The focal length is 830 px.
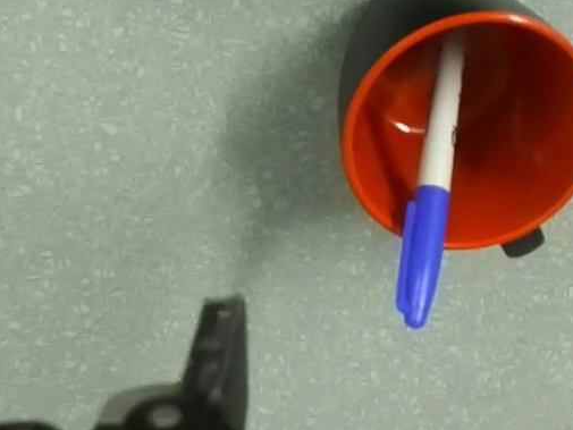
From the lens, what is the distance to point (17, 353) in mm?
435

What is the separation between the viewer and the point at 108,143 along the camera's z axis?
379mm

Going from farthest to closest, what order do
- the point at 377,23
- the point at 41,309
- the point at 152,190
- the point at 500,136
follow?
1. the point at 41,309
2. the point at 152,190
3. the point at 500,136
4. the point at 377,23

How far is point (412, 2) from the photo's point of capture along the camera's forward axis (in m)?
0.305

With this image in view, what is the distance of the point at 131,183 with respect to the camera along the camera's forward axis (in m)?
0.389

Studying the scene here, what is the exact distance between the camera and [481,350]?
17.22 inches

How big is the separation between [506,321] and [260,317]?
0.127 meters

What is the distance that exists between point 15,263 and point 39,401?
0.088 meters

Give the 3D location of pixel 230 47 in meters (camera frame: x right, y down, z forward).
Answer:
(-0.024, -0.072, 0.357)

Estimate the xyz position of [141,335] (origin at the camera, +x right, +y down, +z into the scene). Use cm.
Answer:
(-7.5, 6.2, 43.1)

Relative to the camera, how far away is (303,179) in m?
0.389

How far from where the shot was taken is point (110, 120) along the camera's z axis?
374mm

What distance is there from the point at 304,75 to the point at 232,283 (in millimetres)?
114

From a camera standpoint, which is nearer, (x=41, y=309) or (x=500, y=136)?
(x=500, y=136)

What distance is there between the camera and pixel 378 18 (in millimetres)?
314

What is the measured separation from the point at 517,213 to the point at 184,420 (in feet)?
0.709

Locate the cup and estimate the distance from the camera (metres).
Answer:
[532, 120], 0.326 metres

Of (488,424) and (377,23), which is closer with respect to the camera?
(377,23)
